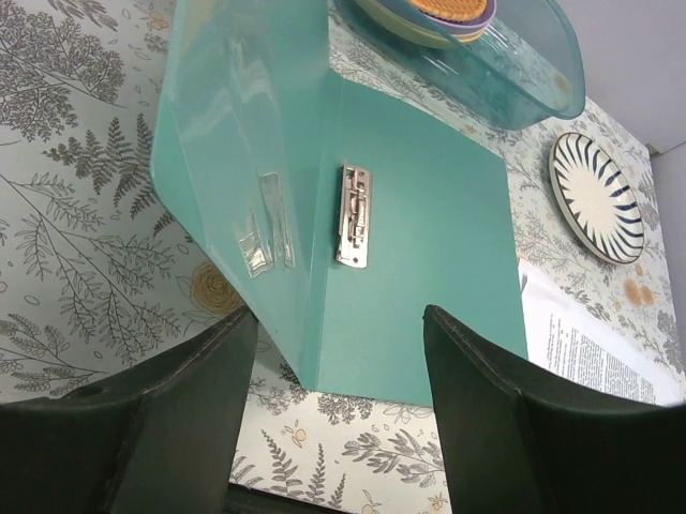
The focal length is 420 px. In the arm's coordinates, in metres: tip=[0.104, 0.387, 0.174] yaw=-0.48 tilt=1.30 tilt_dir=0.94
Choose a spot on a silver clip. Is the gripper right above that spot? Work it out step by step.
Silver clip: at (356, 192)
Where the gripper would land: (227, 370)
Error right in the image: about 0.098 m
Error up in the image: about 0.164 m
Image right, in the arm's axes = (cos(yaw), sin(yaw)) = (cos(-0.48), sin(-0.48)) = (0.887, -0.462)
Image up, in the arm's axes = (-sin(yaw), cos(yaw)) = (0.462, 0.887)
Move = error right * image right + error up * image up = 0.098 * (0.887, -0.462) + 0.164 * (0.462, 0.887) = (0.163, 0.100) m
Target = tip + move = (0.104, 0.387) + (0.163, 0.100) = (0.267, 0.487) m
Distance to move = sqrt(0.163^2 + 0.100^2) = 0.191 m
Lined up (within 0.02 m)? 0.191 >= 0.02, so no
